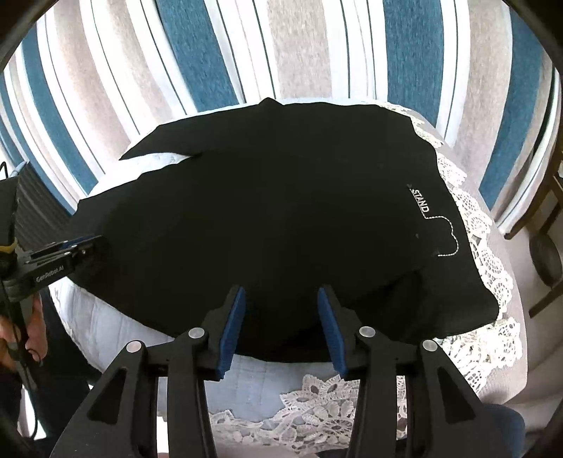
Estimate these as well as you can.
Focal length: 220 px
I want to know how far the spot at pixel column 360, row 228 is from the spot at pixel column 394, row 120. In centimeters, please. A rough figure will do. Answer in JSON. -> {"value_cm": 25}
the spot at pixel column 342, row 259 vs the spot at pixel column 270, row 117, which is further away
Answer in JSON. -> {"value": "spot at pixel column 270, row 117"}
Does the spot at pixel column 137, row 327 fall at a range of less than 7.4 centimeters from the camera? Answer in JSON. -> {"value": false}
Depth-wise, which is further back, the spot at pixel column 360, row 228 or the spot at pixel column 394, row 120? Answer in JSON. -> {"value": "spot at pixel column 394, row 120"}
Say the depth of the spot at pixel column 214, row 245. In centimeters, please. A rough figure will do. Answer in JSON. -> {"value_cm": 20}
